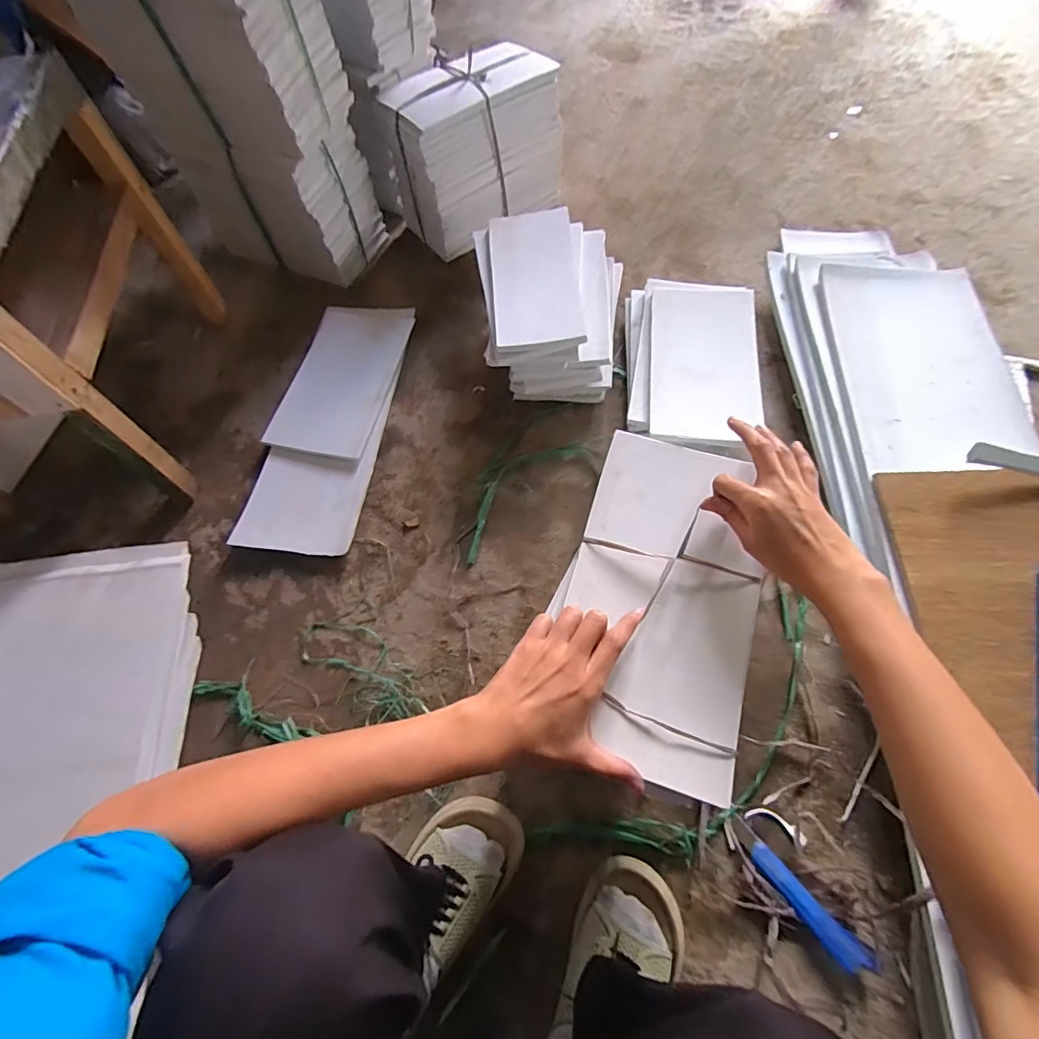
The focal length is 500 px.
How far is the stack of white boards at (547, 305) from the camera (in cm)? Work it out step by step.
Edges: (552, 209), (554, 402)
True size across the line of sight ≈ 31.1 cm
Apparent size = √((554 - 552)² + (402 - 209)²) = 193 px
Distance from the camera = focal length · true size / apparent size = 500 · 31.1 / 193 = 80.6 cm
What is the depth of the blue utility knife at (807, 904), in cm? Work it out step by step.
Edges: (750, 846), (874, 971)
True size across the line of sight ≈ 17.7 cm
Apparent size = √((874 - 750)² + (971 - 846)²) = 176 px
Distance from the camera = focal length · true size / apparent size = 500 · 17.7 / 176 = 50.3 cm
